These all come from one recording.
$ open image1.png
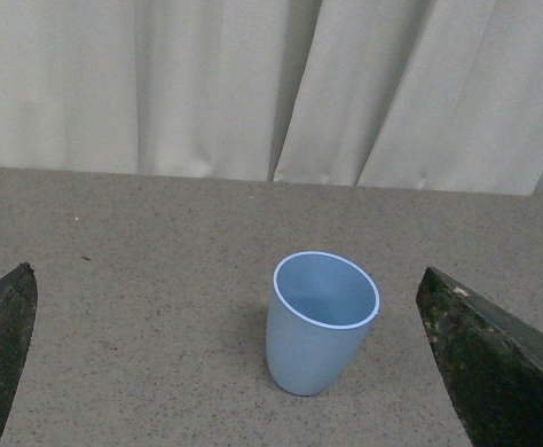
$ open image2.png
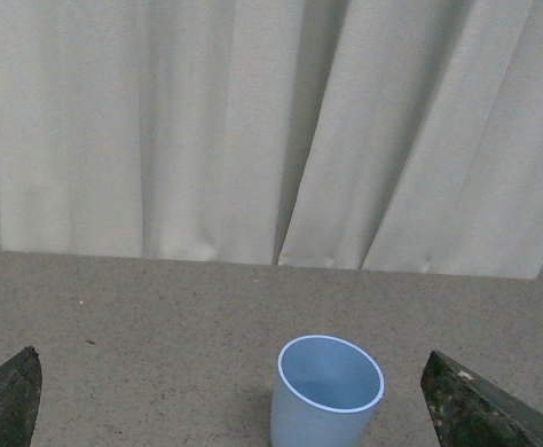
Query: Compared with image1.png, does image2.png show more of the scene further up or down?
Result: up
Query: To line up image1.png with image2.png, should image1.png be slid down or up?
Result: down
